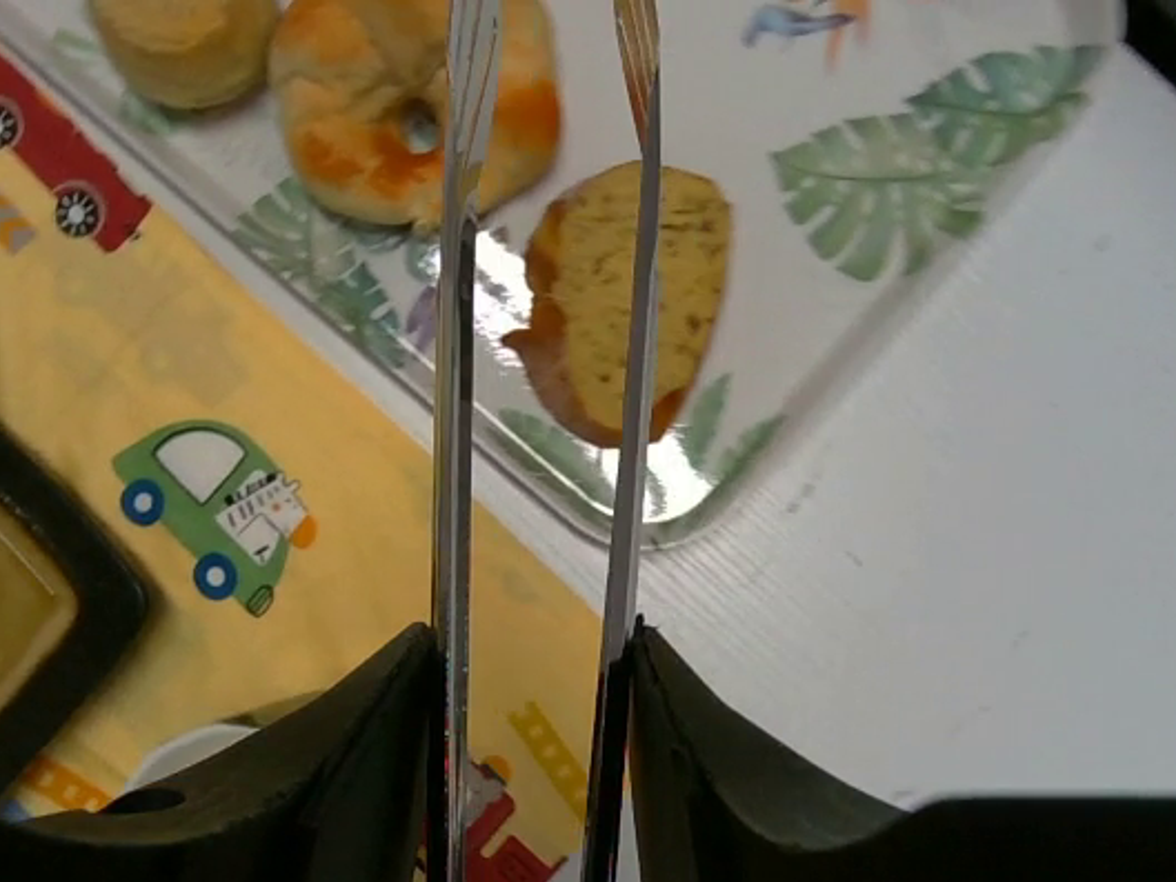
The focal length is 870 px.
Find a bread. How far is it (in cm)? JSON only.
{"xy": [185, 54], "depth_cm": 31.6}
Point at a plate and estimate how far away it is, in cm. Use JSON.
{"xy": [868, 132], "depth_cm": 34.9}
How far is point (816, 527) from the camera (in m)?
0.35
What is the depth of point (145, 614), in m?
0.33
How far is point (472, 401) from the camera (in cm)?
35.5
